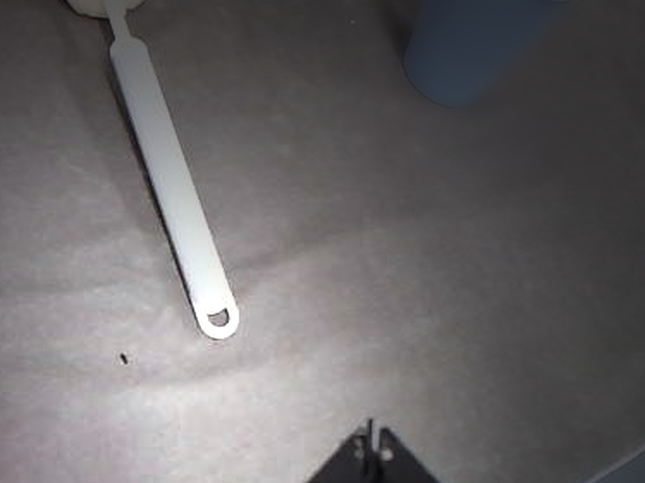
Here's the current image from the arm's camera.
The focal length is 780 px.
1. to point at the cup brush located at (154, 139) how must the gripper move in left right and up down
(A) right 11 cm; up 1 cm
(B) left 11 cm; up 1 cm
(B)
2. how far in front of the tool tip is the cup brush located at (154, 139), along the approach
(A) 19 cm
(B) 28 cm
(B)
